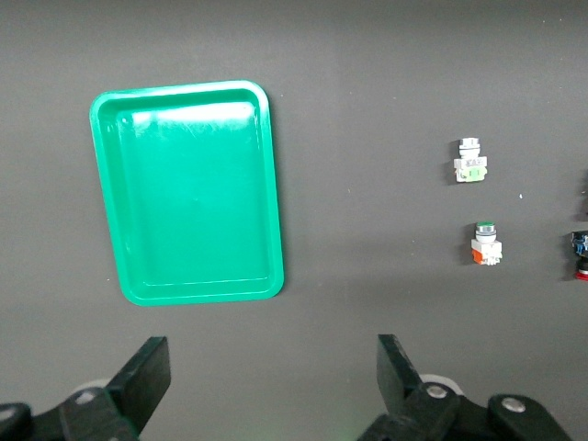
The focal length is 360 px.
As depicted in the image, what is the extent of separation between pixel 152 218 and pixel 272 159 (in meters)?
0.220

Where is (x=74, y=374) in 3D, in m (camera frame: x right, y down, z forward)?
(-0.399, 0.270, 0.634)

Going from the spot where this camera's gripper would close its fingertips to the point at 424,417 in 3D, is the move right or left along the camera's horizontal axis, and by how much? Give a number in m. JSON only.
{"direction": "right", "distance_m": 0.044}

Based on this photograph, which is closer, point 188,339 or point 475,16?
point 475,16

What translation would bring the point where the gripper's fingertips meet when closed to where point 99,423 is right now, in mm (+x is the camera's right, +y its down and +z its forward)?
(-40, -12, -75)

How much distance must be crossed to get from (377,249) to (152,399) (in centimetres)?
47.9

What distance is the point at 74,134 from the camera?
1.800 ft

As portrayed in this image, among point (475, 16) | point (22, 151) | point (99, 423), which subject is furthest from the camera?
point (22, 151)

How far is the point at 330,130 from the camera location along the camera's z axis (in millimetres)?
539

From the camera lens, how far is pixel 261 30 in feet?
1.683

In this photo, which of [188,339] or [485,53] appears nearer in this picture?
[485,53]

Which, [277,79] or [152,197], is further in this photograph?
[152,197]

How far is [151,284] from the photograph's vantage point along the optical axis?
0.591 meters

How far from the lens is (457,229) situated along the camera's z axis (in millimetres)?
566

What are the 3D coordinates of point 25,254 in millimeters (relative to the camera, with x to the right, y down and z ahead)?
(-454, 51, 590)

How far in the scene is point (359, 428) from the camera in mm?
644

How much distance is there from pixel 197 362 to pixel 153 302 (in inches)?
5.45

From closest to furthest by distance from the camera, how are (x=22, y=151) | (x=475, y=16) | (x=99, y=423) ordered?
(x=99, y=423) < (x=475, y=16) < (x=22, y=151)

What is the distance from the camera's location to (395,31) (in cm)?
50.9

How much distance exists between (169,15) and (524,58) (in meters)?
0.518

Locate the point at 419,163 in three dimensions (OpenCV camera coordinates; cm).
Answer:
(18.9, -9.3, 54.6)

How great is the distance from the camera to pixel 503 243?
1.865ft

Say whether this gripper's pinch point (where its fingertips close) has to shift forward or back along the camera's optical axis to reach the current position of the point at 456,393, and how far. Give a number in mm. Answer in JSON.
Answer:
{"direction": "back", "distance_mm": 61}

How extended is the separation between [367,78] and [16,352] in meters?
0.754

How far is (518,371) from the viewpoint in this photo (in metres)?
0.613

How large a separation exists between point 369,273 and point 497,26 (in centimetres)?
40.8

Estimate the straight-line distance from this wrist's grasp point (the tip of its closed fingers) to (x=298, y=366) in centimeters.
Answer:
49.3
